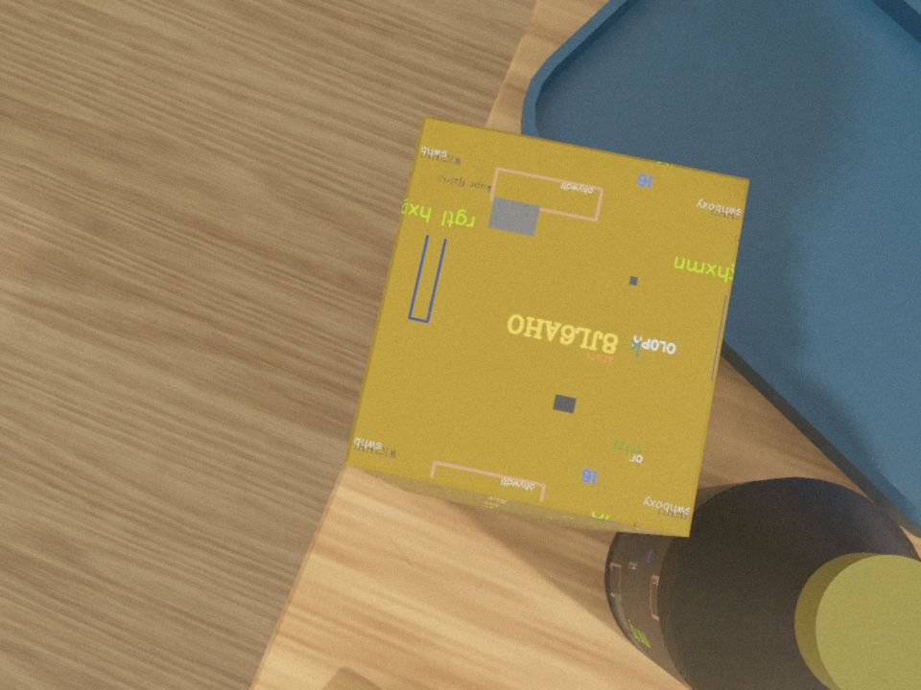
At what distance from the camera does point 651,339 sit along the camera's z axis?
193 mm

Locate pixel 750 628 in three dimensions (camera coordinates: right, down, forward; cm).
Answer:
(6.5, 6.3, 22.8)

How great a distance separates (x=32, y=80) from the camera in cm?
118.7

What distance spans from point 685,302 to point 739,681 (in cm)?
9.8

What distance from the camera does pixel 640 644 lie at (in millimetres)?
329

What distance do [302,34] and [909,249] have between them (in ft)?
3.074

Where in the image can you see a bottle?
(774,591)

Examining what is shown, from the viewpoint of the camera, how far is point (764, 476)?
1.252 ft

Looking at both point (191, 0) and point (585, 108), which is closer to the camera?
point (585, 108)

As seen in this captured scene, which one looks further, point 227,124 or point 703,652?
point 227,124

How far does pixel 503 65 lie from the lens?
1.185m

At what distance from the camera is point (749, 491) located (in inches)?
10.02

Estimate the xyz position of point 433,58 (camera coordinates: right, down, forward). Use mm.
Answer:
(-32, -334, 1187)

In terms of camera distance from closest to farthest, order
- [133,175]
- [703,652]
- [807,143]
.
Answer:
[703,652]
[807,143]
[133,175]

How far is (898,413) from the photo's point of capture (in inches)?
15.04

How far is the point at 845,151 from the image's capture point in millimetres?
400

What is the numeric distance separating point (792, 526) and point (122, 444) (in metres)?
0.988

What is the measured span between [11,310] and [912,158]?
1007 mm
